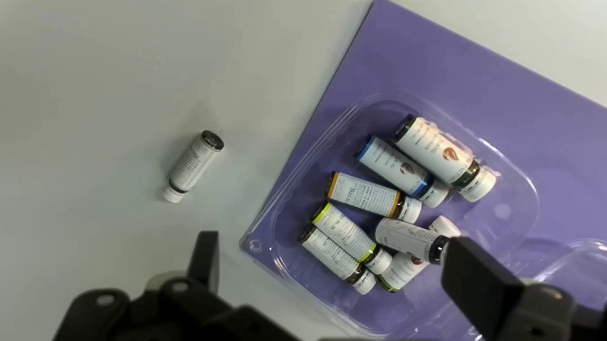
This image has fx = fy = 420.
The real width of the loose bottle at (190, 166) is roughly 28 mm.
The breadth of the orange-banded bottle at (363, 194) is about 25 mm.
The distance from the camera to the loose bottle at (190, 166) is 393 mm.
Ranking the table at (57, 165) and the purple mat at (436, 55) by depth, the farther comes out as the table.
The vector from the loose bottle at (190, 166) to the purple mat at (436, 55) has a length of 226 mm.
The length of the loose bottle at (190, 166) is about 82 mm.
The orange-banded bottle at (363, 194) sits 352 mm from the camera.
